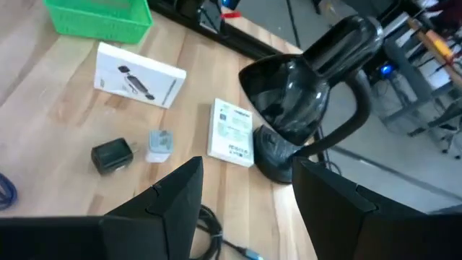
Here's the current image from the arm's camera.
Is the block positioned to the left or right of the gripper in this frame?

Left

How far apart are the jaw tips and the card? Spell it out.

Twelve inches

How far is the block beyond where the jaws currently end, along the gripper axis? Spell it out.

Six inches

